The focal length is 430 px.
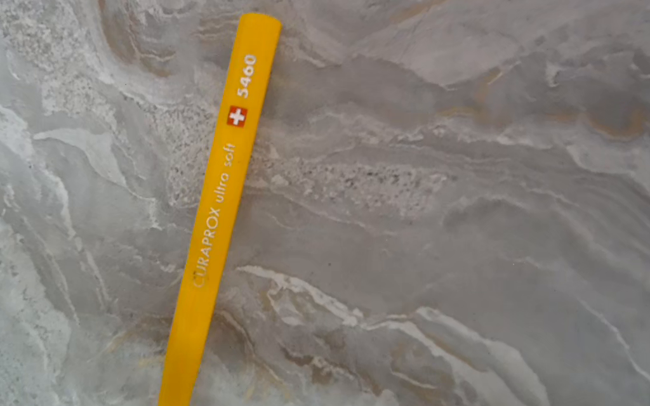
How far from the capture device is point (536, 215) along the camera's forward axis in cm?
14.6

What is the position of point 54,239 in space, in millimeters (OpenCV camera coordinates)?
(-94, 12, 130)

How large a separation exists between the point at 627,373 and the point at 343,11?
0.129m

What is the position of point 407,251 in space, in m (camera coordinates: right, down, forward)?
(0.023, 0.014, 0.142)

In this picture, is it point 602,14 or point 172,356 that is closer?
point 172,356

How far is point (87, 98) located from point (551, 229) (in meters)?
0.151

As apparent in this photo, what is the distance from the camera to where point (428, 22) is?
0.142 metres

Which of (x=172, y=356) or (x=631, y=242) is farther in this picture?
(x=631, y=242)

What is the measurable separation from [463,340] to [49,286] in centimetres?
13.6

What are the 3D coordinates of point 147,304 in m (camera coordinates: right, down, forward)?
(-0.060, 0.032, 0.134)

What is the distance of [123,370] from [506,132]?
0.462ft

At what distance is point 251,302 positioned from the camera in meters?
0.138

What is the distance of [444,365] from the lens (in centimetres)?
14.4

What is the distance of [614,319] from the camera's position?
148 mm

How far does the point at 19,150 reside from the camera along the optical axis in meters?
0.129

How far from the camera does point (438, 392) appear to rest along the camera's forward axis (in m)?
0.144

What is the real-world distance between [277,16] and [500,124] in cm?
7.4

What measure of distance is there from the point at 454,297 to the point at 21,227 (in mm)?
145

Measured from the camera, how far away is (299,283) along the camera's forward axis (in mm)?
139

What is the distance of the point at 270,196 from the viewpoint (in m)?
0.138
